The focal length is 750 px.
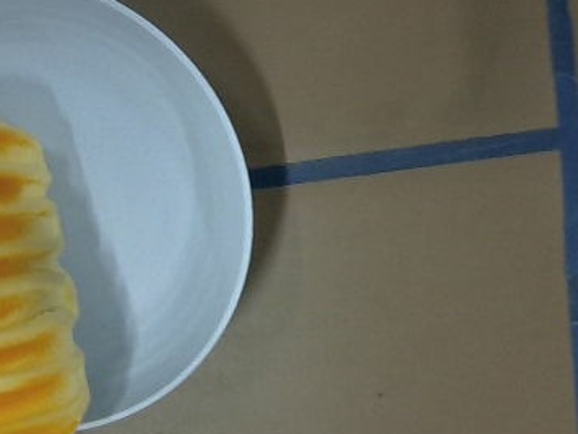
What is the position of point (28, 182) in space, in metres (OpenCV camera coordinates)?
(-0.109, -0.014, 0.315)

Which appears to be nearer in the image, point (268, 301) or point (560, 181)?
point (560, 181)

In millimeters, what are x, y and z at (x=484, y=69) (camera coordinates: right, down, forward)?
(83, -63, 315)

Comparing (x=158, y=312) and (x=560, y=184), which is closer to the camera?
(x=560, y=184)

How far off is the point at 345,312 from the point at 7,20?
196 millimetres

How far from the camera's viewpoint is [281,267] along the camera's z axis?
345 mm

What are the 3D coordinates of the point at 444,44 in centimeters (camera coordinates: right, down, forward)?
(6.6, -7.3, 31.4)

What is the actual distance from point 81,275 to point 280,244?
9.4 cm

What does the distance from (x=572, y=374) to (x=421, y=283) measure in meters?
0.082

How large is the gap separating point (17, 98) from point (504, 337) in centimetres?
24.4

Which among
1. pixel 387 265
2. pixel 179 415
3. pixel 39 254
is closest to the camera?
pixel 39 254

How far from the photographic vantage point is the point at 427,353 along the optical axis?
34.9 cm

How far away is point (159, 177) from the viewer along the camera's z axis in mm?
338

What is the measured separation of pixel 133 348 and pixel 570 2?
0.810 feet

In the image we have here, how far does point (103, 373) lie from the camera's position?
0.359 metres

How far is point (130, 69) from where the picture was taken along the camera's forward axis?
324mm

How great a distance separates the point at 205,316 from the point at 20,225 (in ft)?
0.284

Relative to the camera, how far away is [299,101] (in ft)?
1.068

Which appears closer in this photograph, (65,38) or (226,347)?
(65,38)

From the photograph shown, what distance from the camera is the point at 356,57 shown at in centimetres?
31.8

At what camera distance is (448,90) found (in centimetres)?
31.8

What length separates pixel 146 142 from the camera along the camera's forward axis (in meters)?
0.335

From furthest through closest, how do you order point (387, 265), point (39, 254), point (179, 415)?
point (179, 415) → point (387, 265) → point (39, 254)
